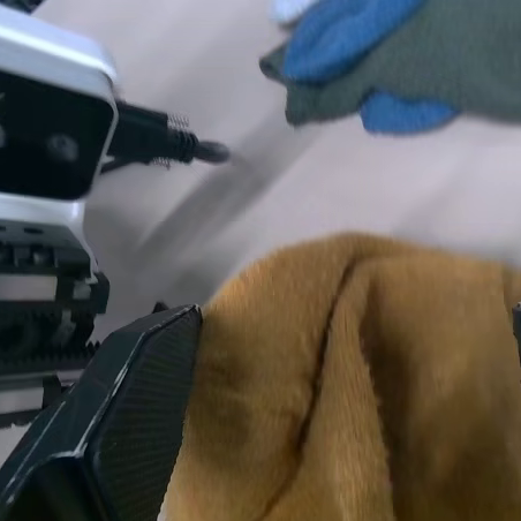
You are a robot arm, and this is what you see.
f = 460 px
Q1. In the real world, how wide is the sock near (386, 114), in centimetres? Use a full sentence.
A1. The breadth of the sock near (386, 114) is about 1.3cm.

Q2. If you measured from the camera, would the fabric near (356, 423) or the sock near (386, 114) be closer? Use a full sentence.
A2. Of the fabric near (356, 423) and the sock near (386, 114), the lower depth value goes to the fabric.

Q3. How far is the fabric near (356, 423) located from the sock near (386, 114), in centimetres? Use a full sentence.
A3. The distance separating the fabric near (356, 423) and the sock near (386, 114) is roughly 14.2cm.

